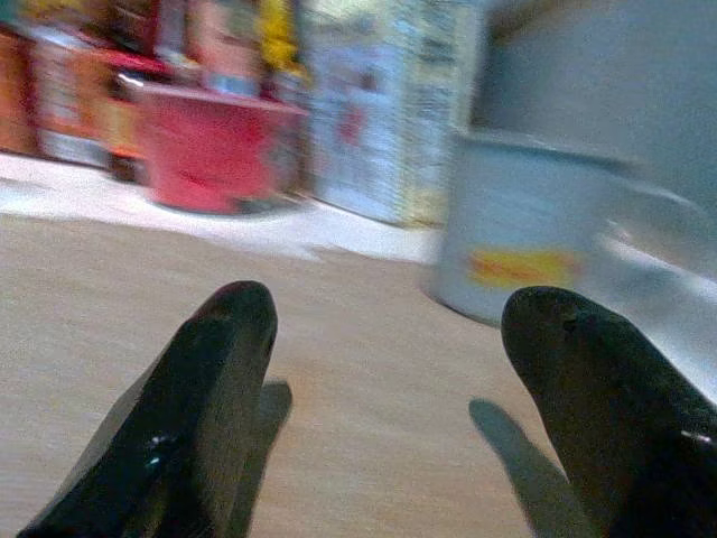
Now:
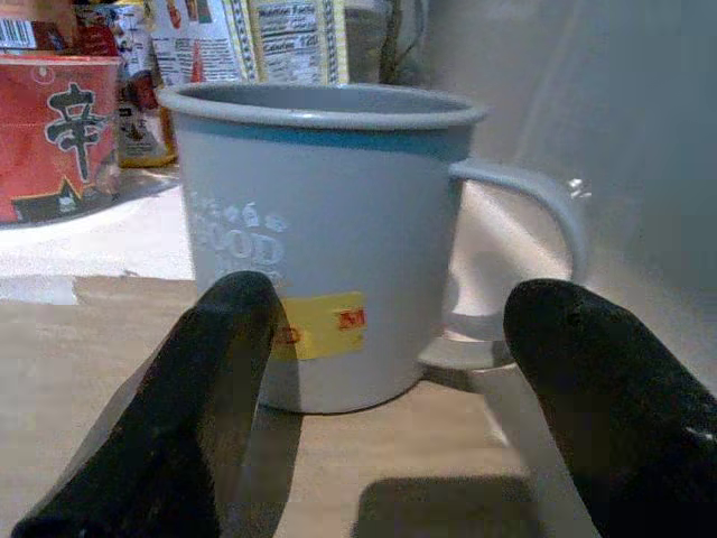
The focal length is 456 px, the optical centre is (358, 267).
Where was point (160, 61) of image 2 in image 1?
[317, 116]
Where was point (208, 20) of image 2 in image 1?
[383, 92]
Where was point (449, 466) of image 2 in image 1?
hidden
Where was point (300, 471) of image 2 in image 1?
hidden
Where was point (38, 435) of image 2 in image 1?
[361, 310]
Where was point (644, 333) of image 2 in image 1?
on the gripper
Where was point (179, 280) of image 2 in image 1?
[375, 257]
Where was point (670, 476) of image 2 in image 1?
on the gripper
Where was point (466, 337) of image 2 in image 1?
hidden
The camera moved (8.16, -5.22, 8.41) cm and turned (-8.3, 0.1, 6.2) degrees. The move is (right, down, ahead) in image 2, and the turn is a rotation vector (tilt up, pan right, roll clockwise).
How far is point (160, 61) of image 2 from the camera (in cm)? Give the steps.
Match in image 1: (317, 116)
Lens distortion: small
Without the rotation = (317, 116) rotated by (8.3, -0.1, -6.2) degrees = (293, 44)
Shift in x = 293 − 160 = 133 px
Pixels from centre = 293 − 358 = -65 px
Depth = (focal length × move right − pixels from centre × move ahead) ÷ shift = (456 × 8.16 − (-65) × 8.41) ÷ 133 = (3720.96 − (-546.65)) ÷ 133 = 4267.61 ÷ 133 = 32.1 cm
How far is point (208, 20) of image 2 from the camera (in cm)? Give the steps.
Match in image 1: (383, 92)
Lens distortion: small
Without the rotation = (383, 92) rotated by (8.3, -0.1, -6.2) degrees = (360, 9)
Shift in x = 360 − 208 = 152 px
Pixels from centre = 360 − 358 = 2 px
Depth = (focal length × move right − pixels from centre × move ahead) ÷ shift = (456 × 8.16 − 2 × 8.41) ÷ 152 = (3720.96 − 16.82) ÷ 152 = 3704.14 ÷ 152 = 24.4 cm
